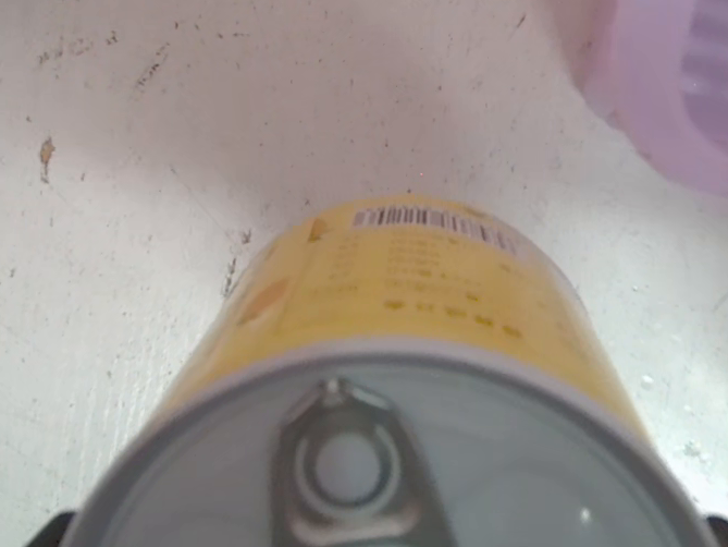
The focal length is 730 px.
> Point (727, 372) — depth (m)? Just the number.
0.194
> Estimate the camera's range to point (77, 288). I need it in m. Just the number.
0.200
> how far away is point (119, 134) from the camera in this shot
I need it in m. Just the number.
0.190
